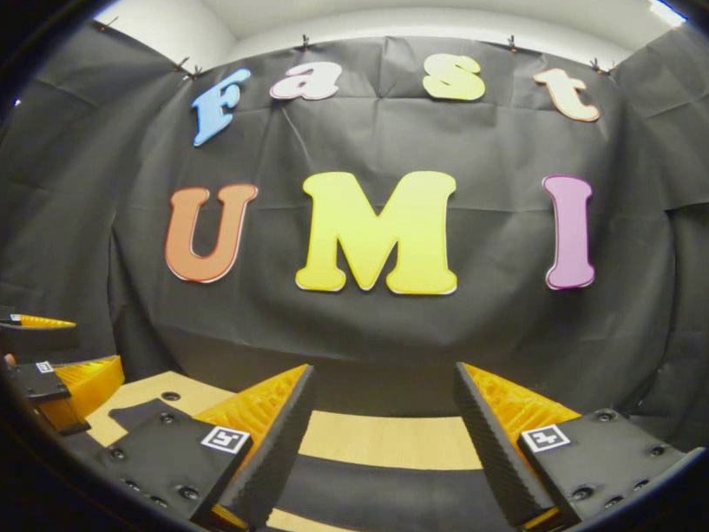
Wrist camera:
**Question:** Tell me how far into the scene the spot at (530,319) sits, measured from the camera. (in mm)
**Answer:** About 563 mm

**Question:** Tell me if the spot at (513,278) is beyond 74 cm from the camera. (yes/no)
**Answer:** No

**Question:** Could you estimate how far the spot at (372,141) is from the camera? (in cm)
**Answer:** About 70.1 cm

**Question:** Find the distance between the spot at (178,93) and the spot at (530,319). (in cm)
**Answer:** About 131.0 cm

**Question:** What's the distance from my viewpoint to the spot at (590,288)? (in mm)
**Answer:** About 540 mm

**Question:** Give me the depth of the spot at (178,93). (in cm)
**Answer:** About 64.2 cm

